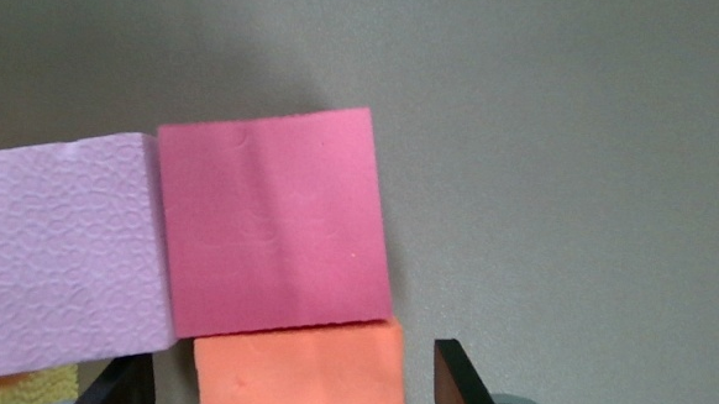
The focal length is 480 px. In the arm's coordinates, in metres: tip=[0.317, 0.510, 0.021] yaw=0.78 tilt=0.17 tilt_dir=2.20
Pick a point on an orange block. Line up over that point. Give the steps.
Orange block: at (299, 377)
Where the gripper would land: (295, 347)
Offset right in the picture ≈ 0.003 m
Offset up in the picture ≈ 0.003 m
Picture right, in the arm's axes = (cos(yaw), sin(yaw)) = (cos(0.78), sin(0.78)) = (0.711, 0.703)
Picture up, in the arm's axes = (-sin(yaw), cos(yaw)) = (-0.703, 0.711)
Move = offset right × picture right + offset up × picture up = 0.003 × (0.711, 0.703) + 0.003 × (-0.703, 0.711) = (0.000, 0.004) m
Goal = tip + move = (0.317, 0.510) + (0.000, 0.004) = (0.317, 0.514) m
Length of the move = √(0.000² + 0.004²) = 0.004 m
Lined up before the move (within 0.02 m)? 0.004 < 0.02, so yes
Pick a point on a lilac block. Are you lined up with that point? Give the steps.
Lilac block: at (47, 272)
Where the gripper would land: (295, 347)
Offset right in the picture ≈ -0.060 m
Offset up in the picture ≈ 0.034 m
Picture right, in the arm's axes = (cos(yaw), sin(yaw)) = (cos(0.78), sin(0.78)) = (0.711, 0.703)
Picture up, in the arm's axes = (-sin(yaw), cos(yaw)) = (-0.703, 0.711)
Move = offset right × picture right + offset up × picture up = -0.060 × (0.711, 0.703) + 0.034 × (-0.703, 0.711) = (-0.067, -0.018) m
Goal = tip + move = (0.317, 0.510) + (-0.067, -0.018) = (0.250, 0.492) m
Length of the move = √((-0.067)² + (-0.018)²) = 0.069 m
Lined up (within 0.02 m)? 0.069 ≥ 0.02, so no
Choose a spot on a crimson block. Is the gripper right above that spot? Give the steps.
Crimson block: at (269, 221)
Where the gripper would land: (295, 347)
Offset right in the picture ≈ -0.005 m
Offset up in the picture ≈ 0.045 m
Picture right, in the arm's axes = (cos(yaw), sin(yaw)) = (cos(0.78), sin(0.78)) = (0.711, 0.703)
Picture up, in the arm's axes = (-sin(yaw), cos(yaw)) = (-0.703, 0.711)
Move = offset right × picture right + offset up × picture up = -0.005 × (0.711, 0.703) + 0.045 × (-0.703, 0.711) = (-0.035, 0.028) m
Goal = tip + move = (0.317, 0.510) + (-0.035, 0.028) = (0.282, 0.538) m
Length of the move = √((-0.035)² + 0.028²) = 0.045 m
Lined up (within 0.02 m)? 0.045 ≥ 0.02, so no
